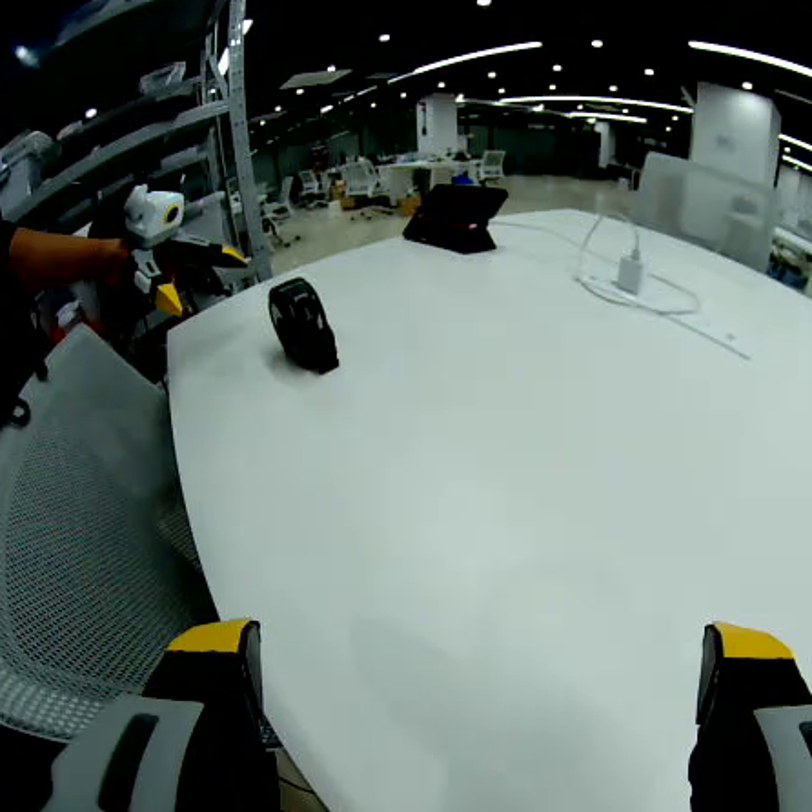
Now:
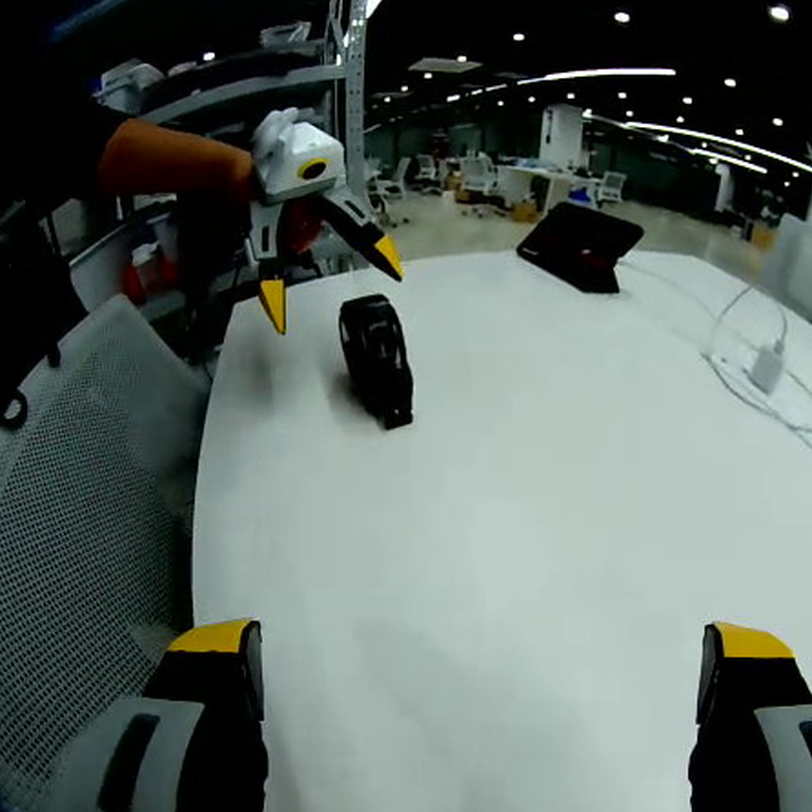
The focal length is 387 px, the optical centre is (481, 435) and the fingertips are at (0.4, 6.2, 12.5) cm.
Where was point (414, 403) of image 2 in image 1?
[338, 352]
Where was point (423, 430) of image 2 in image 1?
[348, 370]
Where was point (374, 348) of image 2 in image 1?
[300, 314]
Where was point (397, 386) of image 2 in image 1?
[323, 342]
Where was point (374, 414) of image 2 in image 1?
[307, 367]
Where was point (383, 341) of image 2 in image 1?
[306, 306]
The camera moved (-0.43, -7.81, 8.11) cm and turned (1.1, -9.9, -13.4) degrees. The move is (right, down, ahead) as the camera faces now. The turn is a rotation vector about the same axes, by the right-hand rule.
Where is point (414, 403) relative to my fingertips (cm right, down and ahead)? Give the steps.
Match in image 1: (338, 352)
Lens distortion: too large to triangulate
Estimated depth ~ 32.9 cm
Right of the camera = (x - centre x) * depth / focal length = (414 - 481) * 32.9 / 387 = -5.7 cm
Down from the camera = (y - centre y) * depth / focal length = (403 - 435) * 32.9 / 387 = -2.7 cm
From the fingertips = (right, down, depth) - fingertips = (-5.7, -2.7, 32.9) - (0.4, 6.2, 12.5) = (-6.1, -8.9, 20.4) cm
Between the fingers? no
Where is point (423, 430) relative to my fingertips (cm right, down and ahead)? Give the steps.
Match in image 1: (348, 370)
Lens distortion: too large to triangulate
Estimated depth ~ 30.6 cm
Right of the camera = (x - centre x) * depth / focal length = (423 - 481) * 30.6 / 387 = -4.6 cm
Down from the camera = (y - centre y) * depth / focal length = (430 - 435) * 30.6 / 387 = -0.4 cm
From the fingertips = (right, down, depth) - fingertips = (-4.6, -0.4, 30.6) - (0.4, 6.2, 12.5) = (-5.0, -6.6, 18.1) cm
Between the fingers? no
